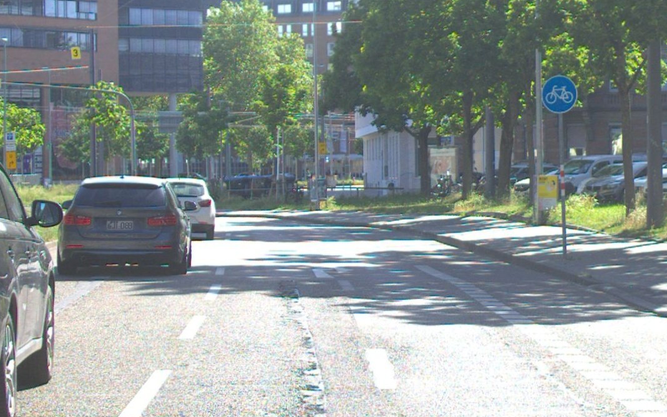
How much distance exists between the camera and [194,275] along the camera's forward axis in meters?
28.4

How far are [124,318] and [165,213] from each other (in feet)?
25.9

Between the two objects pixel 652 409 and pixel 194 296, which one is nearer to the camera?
pixel 652 409

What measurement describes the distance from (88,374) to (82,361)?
39.9 inches

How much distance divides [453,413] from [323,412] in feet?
2.74

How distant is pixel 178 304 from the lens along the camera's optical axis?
76.3 feet

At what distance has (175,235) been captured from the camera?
95.8 ft

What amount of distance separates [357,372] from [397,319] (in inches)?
216

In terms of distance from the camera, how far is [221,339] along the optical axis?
18.8 metres

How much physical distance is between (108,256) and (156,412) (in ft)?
52.4

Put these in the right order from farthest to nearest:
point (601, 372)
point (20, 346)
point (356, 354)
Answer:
point (356, 354) > point (601, 372) > point (20, 346)

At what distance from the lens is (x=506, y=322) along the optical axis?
2094 centimetres

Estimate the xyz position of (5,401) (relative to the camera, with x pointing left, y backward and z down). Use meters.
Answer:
(1.75, -11.49, 1.02)

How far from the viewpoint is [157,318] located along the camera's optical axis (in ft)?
69.9

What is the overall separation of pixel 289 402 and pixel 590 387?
242 centimetres

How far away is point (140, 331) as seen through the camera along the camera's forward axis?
1951 centimetres

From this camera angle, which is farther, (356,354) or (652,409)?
(356,354)

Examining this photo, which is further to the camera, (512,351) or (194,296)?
(194,296)

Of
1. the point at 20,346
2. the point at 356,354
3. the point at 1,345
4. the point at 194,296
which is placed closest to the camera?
the point at 1,345

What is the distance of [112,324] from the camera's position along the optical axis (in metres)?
20.4

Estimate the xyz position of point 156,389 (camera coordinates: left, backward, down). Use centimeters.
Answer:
(121, -1470, 123)

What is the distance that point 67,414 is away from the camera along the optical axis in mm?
13292

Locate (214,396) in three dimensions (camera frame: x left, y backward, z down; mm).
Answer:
(790, -14283, 1242)
